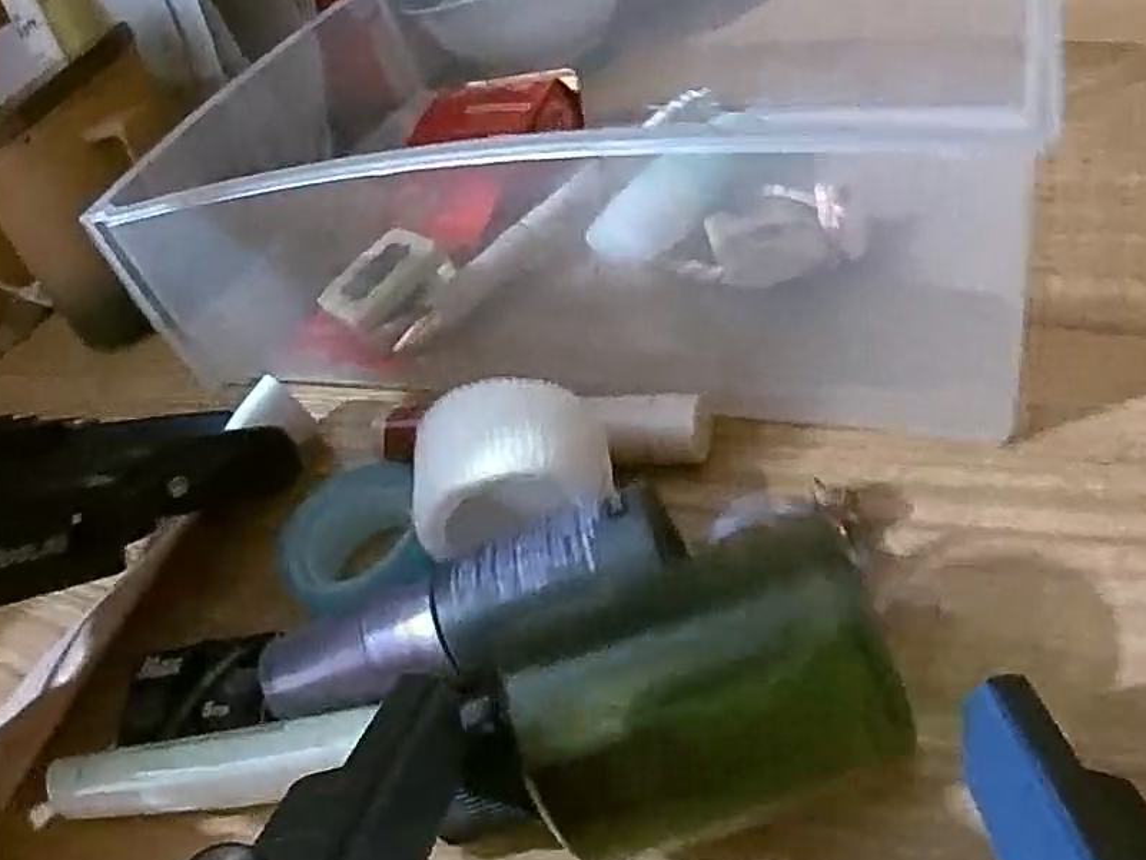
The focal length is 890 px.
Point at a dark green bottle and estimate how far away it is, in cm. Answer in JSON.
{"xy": [718, 684], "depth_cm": 11.4}
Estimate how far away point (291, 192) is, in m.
0.18
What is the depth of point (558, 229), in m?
0.17
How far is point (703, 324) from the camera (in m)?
0.17
